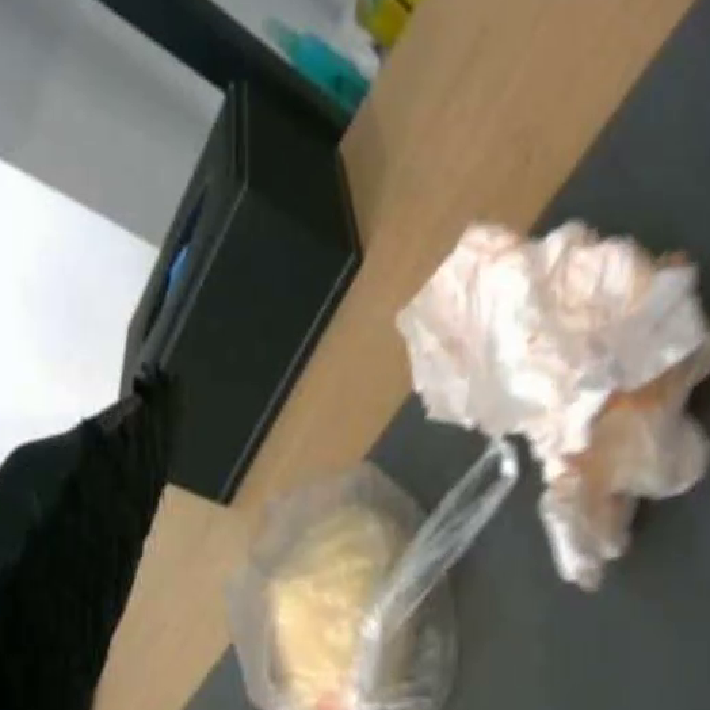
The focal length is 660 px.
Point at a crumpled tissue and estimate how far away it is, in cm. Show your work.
Position in the image: (565, 352)
Edge pixels: (467, 228), (685, 490)
Apparent size = √((685 − 467)² + (490 − 228)²) = 341 px
True size ≈ 11.6 cm
Distance = focal length × true size ÷ apparent size = 660 × 11.6 ÷ 341 = 22.5 cm
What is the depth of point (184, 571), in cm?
57.6
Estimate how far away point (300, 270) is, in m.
0.441
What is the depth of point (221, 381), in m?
0.468
